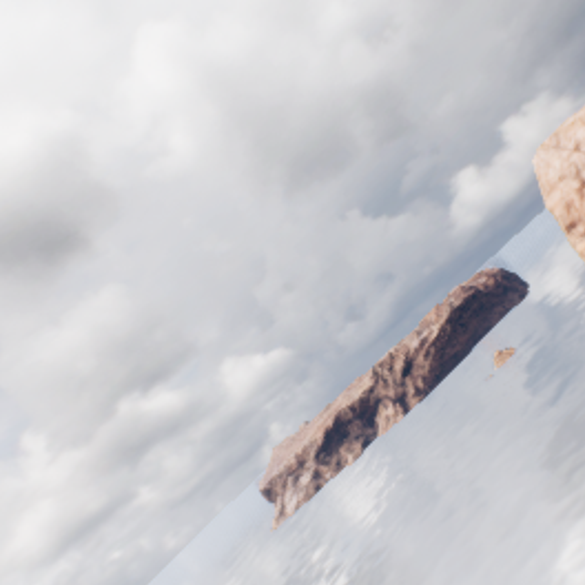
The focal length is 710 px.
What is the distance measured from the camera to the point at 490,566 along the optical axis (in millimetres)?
66176

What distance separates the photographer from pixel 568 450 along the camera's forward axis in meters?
74.3

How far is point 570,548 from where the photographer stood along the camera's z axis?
56.4 meters

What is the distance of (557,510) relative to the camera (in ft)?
211

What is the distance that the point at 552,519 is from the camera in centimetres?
6346

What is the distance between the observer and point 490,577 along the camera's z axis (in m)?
64.2
